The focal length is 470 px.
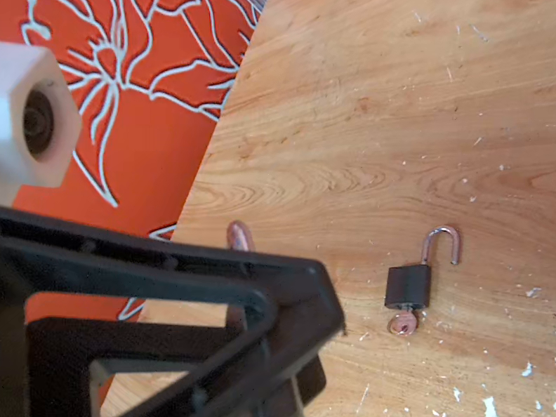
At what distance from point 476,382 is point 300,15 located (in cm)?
52.5

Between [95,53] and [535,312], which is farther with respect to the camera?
[95,53]

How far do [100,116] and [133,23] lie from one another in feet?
0.438

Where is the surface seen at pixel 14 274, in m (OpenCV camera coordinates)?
(-0.048, 0.011, 0.088)

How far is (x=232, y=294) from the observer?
0.093 m

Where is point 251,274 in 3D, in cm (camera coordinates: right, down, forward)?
(-0.5, 1.3, 9.8)

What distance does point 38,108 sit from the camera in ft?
0.490

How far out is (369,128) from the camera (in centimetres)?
45.7

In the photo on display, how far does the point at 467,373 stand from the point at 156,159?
0.543m

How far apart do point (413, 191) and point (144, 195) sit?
1.436 feet

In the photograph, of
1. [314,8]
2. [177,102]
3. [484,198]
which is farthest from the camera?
[177,102]

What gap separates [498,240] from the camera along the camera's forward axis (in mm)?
310

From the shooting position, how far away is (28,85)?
0.459 ft

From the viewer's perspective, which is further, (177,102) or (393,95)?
(177,102)

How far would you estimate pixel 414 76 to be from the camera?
17.49 inches

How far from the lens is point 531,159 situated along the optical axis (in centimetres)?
32.0

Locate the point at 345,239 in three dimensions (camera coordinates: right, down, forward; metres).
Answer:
(0.060, 0.026, 0.416)

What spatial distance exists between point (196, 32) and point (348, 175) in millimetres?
420

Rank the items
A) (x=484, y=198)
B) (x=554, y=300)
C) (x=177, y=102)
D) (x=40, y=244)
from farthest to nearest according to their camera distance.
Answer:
(x=177, y=102) > (x=484, y=198) > (x=554, y=300) > (x=40, y=244)

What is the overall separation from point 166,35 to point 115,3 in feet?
0.254

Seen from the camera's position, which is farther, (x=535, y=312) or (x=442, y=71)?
(x=442, y=71)

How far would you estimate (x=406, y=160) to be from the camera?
0.404 m

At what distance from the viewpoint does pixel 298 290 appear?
9.6 cm
